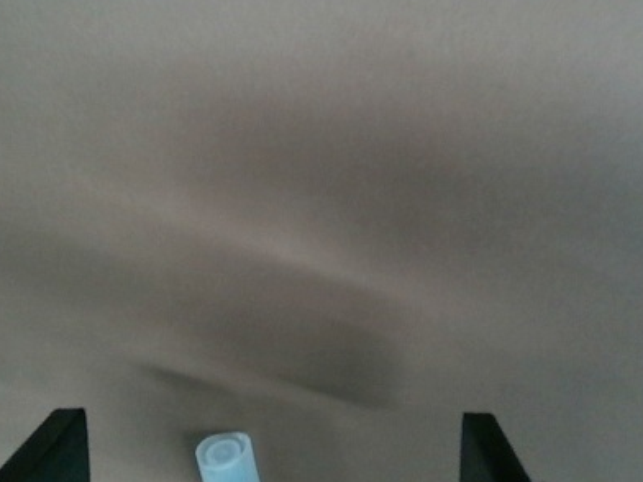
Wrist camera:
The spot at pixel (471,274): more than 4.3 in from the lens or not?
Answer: Yes.
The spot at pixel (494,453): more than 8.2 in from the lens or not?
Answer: No.
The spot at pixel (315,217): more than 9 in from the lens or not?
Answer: No.
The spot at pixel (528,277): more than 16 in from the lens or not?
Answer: No.
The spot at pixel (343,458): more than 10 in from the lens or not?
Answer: No.
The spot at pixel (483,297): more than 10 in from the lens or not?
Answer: No.
